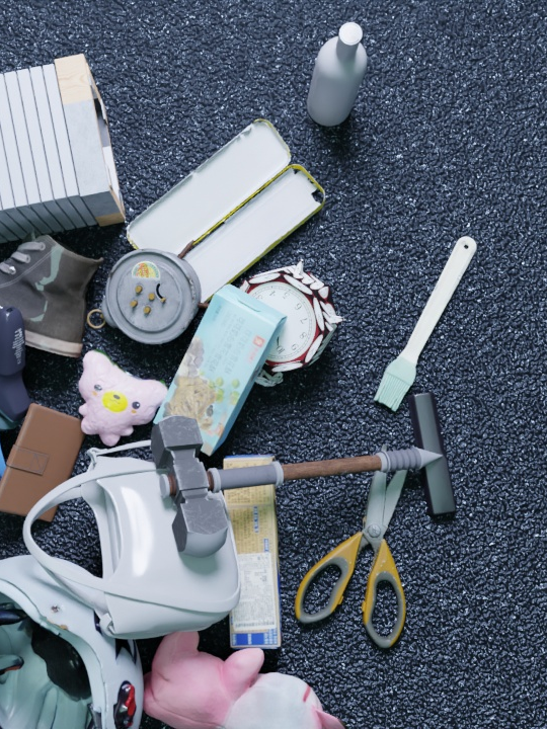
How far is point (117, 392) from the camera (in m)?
1.007
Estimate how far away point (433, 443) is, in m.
1.034
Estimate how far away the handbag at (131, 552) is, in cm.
94.0
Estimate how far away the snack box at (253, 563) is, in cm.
101.9
